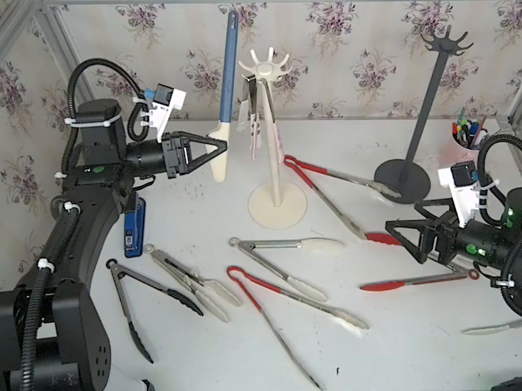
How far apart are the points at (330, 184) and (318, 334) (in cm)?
37.0
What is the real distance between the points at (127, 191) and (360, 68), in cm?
73.1
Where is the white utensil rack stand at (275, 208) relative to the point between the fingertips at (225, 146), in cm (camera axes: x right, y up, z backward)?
7.1, -13.8, -29.8
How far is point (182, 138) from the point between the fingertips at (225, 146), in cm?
7.5
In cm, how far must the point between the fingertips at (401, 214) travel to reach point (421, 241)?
8.7
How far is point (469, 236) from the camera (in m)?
0.636
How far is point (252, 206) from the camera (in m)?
1.055
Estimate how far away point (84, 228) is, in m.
0.522
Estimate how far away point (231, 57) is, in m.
0.728
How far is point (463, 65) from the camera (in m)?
1.166
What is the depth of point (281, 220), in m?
1.032
